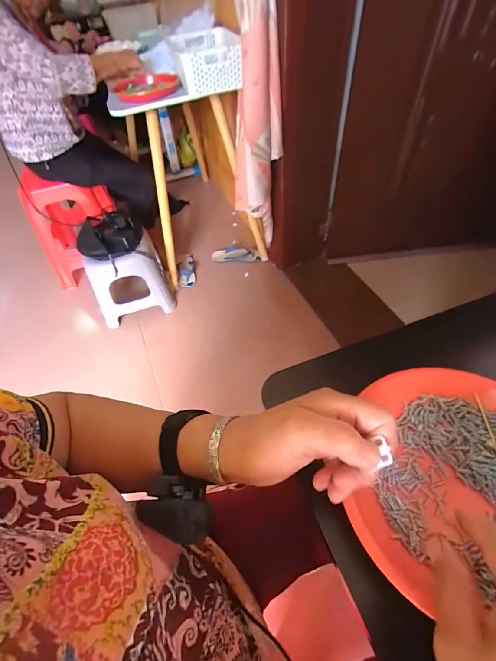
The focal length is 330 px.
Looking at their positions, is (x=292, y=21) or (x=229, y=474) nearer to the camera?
(x=229, y=474)

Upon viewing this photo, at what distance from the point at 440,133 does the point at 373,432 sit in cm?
131.1

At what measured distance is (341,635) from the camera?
72.6 centimetres

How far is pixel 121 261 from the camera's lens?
122.4cm

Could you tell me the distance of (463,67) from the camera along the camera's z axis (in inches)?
39.15

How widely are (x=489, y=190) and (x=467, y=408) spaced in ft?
4.49

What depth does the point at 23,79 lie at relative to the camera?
1.04 m

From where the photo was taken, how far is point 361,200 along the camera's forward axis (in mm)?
1378

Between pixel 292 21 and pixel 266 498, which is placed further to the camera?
pixel 292 21

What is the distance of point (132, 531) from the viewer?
221mm

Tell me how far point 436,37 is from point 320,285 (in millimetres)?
855

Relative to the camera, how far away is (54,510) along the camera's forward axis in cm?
20.1

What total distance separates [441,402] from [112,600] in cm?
30.2

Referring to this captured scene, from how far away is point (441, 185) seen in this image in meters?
1.31

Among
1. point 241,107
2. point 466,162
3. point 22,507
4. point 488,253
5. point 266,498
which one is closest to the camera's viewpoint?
point 22,507

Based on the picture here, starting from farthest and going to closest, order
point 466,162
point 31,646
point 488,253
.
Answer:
1. point 488,253
2. point 466,162
3. point 31,646

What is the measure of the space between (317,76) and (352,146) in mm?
288

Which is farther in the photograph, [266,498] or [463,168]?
[463,168]

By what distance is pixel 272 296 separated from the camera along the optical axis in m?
1.62

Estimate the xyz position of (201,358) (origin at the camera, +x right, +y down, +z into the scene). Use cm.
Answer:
(-31.8, 19.5, 220.6)

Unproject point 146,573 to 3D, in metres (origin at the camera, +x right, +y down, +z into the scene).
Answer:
(-0.064, 0.154, 0.202)

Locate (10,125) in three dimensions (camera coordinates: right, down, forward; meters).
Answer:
(-0.813, -0.698, 1.099)

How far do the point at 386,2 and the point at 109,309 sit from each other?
130.3 cm
